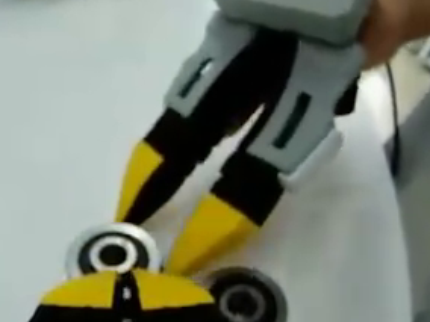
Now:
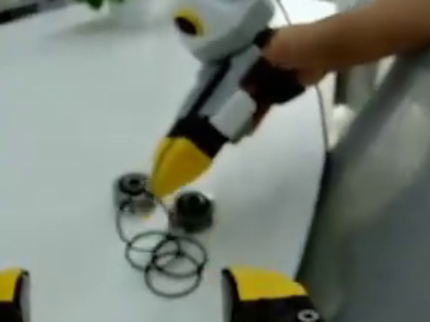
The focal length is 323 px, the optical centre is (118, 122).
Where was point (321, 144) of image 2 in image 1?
[373, 136]
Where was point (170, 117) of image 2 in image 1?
[148, 101]
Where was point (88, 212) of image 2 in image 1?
[20, 318]
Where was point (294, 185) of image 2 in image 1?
[368, 211]
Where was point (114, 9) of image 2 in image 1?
out of view
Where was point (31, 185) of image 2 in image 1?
out of view
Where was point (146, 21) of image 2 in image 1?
out of view
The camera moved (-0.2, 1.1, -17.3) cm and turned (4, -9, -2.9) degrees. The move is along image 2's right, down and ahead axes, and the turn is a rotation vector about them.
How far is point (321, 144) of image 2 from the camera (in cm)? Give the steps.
Match in image 1: (373, 136)
Lens distortion: too large to triangulate
Depth: about 35.7 cm
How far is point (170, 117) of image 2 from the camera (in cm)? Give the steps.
Match in image 1: (148, 101)
Lens distortion: small
With the camera's turn undone = (148, 101) rotated by (-4, 9, 2.9) degrees = (201, 126)
Disparity in x = 201 - 170 = 31 px
Pixels from centre = 201 - 118 = 83 px
Depth = (focal length * move right - pixels from centre * move ahead) / disparity = (323 * (-0.2) - 83 * (-17.3)) / 31 = (-64.6 - (-1435.9)) / 31 = 1371.3 / 31 = 44.2 cm
